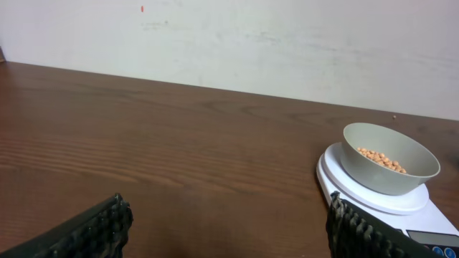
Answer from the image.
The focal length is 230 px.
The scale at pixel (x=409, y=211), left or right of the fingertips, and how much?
Roughly 22.5 cm to the right.
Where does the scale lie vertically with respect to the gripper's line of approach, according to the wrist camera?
15.0 cm down in the tool frame.
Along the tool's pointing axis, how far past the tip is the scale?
It's 14.6 cm.
